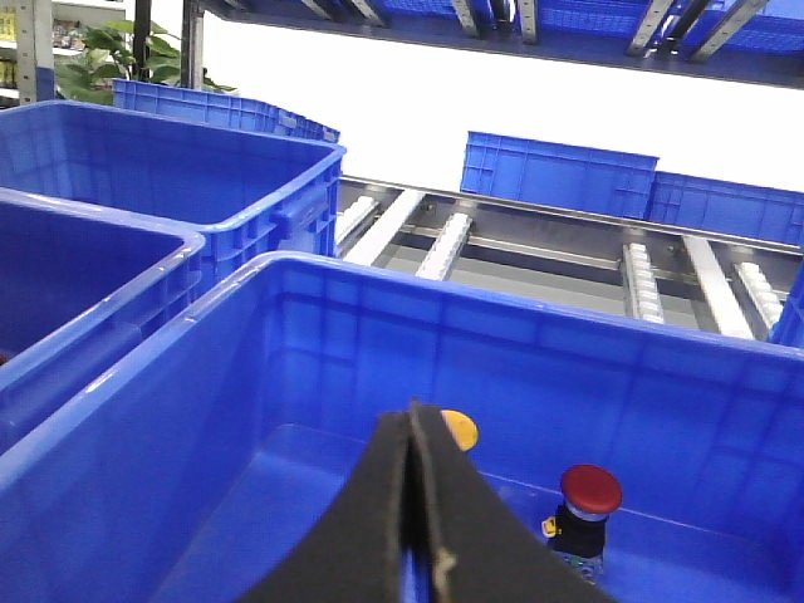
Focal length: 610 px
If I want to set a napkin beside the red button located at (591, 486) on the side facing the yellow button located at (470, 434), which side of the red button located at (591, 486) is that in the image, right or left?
left
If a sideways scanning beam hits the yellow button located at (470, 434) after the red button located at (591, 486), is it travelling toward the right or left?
left
